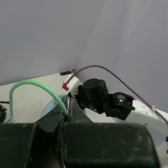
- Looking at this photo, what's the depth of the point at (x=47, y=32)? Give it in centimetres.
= 75.3
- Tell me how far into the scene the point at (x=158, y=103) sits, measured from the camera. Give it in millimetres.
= 801
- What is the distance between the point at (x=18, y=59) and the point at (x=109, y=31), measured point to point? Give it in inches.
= 23.3
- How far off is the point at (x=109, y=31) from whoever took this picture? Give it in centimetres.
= 90.6
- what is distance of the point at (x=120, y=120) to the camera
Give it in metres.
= 0.974
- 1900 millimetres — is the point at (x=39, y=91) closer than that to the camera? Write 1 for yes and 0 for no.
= 1
